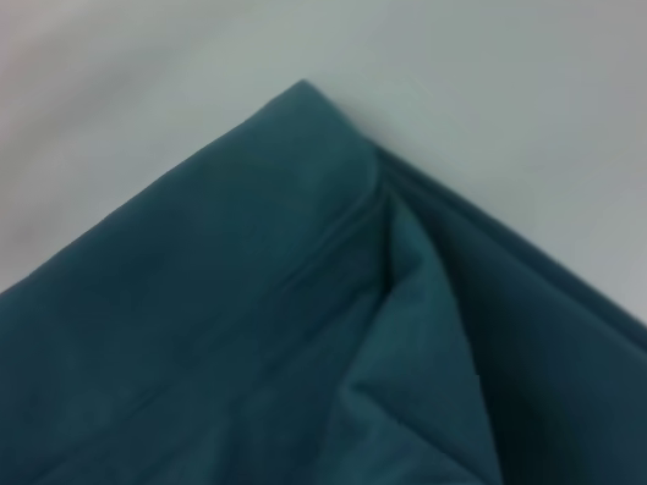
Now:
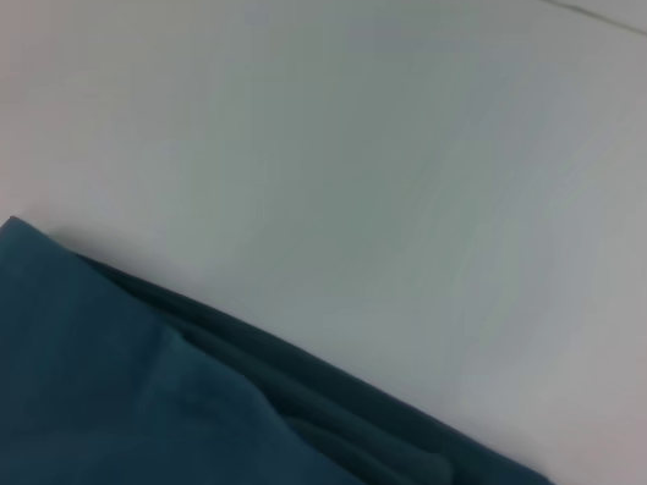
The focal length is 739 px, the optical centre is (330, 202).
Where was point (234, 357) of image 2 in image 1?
[502, 241]
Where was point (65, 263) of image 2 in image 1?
[349, 131]
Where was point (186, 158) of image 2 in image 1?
[466, 55]
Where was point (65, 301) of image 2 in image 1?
[348, 163]
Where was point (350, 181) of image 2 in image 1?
[636, 99]
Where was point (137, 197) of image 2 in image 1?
[416, 84]
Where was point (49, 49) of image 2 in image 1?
out of view
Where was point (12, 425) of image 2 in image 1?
[296, 259]
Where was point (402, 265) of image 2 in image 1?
out of view
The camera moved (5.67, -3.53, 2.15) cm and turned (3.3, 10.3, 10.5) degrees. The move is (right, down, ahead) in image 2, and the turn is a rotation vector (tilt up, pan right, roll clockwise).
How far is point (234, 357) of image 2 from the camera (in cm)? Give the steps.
Match in image 1: (502, 241)
Lens distortion: small
Corrected for the turn = (502, 241) rotated by (-3.3, -10.3, -10.5) degrees = (375, 263)
Parallax in x = 375 − 234 = 141 px
Pixels from centre = 375 − 330 = 45 px
Depth = (focal length × move right − pixels from centre × move ahead) ÷ parallax = (739 × 5.67 − 45 × 2.15) ÷ 141 = (4190.13 − 96.75) ÷ 141 = 4093.38 ÷ 141 = 29.0 cm
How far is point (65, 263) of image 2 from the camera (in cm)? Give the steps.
Match in image 1: (349, 131)
Lens distortion: small
Corrected for the turn = (349, 131) rotated by (-3.3, -10.3, -10.5) degrees = (207, 183)
Parallax in x = 207 − 65 = 142 px
Pixels from centre = 207 − 330 = -123 px
Depth = (focal length × move right − pixels from centre × move ahead) ÷ parallax = (739 × 5.67 − (-123) × 2.15) ÷ 142 = (4190.13 − (-264.45)) ÷ 142 = 4454.58 ÷ 142 = 31.4 cm
